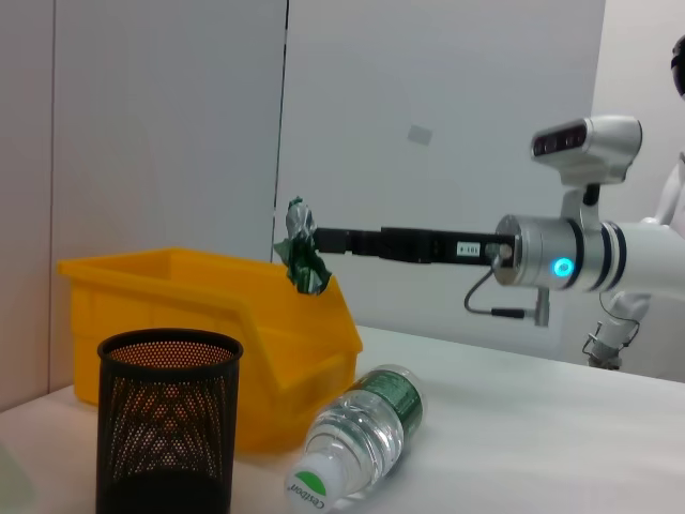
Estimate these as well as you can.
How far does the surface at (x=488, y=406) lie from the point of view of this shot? 627 mm
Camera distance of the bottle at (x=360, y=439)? 416 mm
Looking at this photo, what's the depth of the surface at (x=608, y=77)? 2370 mm
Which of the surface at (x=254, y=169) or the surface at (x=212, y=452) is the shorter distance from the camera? The surface at (x=212, y=452)
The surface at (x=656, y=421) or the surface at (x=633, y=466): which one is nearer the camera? The surface at (x=633, y=466)
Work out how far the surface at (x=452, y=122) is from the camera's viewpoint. 827 mm
